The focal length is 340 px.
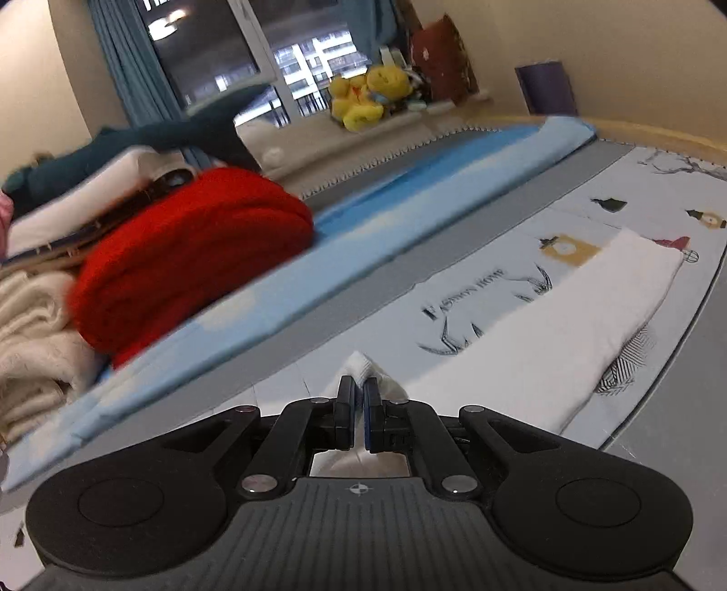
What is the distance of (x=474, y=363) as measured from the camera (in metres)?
0.338

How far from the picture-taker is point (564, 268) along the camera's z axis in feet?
1.289

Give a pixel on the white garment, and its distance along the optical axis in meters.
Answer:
[545, 336], 0.325 meters

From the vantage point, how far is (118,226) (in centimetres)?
62.9

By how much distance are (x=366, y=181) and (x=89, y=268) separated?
2.657 ft

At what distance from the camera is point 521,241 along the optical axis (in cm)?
48.0

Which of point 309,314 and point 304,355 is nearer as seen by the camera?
point 304,355

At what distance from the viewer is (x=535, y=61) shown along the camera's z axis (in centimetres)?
99.8

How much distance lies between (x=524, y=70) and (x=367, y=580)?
1480 millimetres

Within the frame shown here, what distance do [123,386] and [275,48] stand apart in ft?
6.601

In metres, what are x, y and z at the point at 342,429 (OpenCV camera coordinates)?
(-0.005, 0.036, 0.093)

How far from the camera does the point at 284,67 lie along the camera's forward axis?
1664mm

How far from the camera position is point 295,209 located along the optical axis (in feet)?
2.300

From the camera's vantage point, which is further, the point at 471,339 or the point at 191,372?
the point at 191,372

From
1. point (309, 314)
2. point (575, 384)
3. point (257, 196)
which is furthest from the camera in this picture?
point (257, 196)

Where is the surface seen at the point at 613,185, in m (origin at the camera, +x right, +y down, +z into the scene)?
(0.496, -0.234, 0.502)

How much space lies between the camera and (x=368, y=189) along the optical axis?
915mm

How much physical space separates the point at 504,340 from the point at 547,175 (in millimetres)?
500
